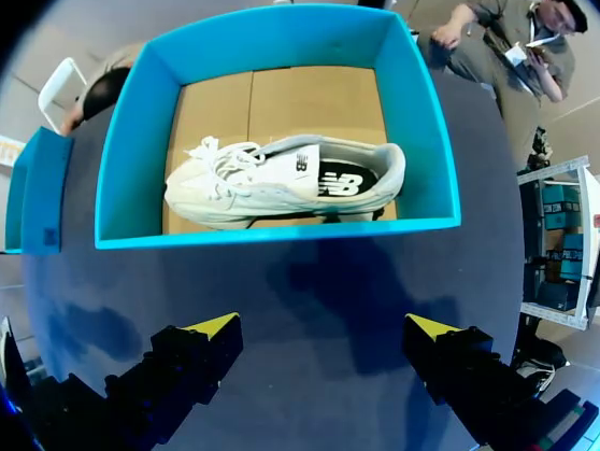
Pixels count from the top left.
Measured from the camera, the spot at pixel 170,131 is thirty-two centimetres away.
The range from the camera to the spot at pixel 289,68 is thirty-two centimetres.
The distance of the spot at pixel 232,302 from the spot at pixel 289,68 is about thirty-nine centimetres.
From where the picture was taken, the spot at pixel 263,295 is about thirty centimetres away.
In this photo, of the spot at pixel 376,165 and the spot at pixel 241,258, the more distant one is the spot at pixel 241,258.
Straight-line distance, the spot at pixel 376,165 to the spot at pixel 170,131: thirty-four centimetres.
Relative to the camera, the spot at pixel 232,302 sits at a depth of thirty centimetres.
